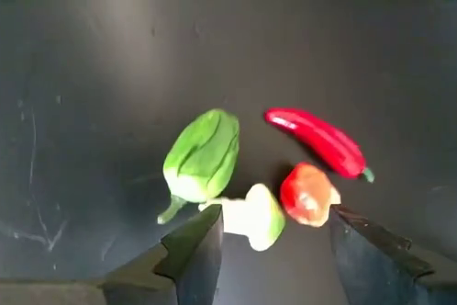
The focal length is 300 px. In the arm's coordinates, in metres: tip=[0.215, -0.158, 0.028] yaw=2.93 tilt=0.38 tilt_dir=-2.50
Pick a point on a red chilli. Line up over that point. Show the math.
Red chilli: at (327, 139)
Spot straight below the gripper: (272, 214)
Offset right in the image: about 0.027 m
Offset up in the image: about 0.030 m
Image right, in the arm's axes = (cos(yaw), sin(yaw)) = (cos(2.93), sin(2.93)) = (-0.978, 0.210)
Image up, in the arm's axes = (-sin(yaw), cos(yaw)) = (-0.210, -0.978)
Move = offset right * image right + offset up * image up = 0.027 * (-0.978, 0.210) + 0.030 * (-0.210, -0.978) = (-0.033, -0.024) m
New position = tip + move = (0.215, -0.158) + (-0.033, -0.024) = (0.182, -0.182) m
Distance to move = sqrt((-0.033)^2 + (-0.024)^2) = 0.041 m
Already lined up (within 0.02 m)? 0.041 >= 0.02, so no
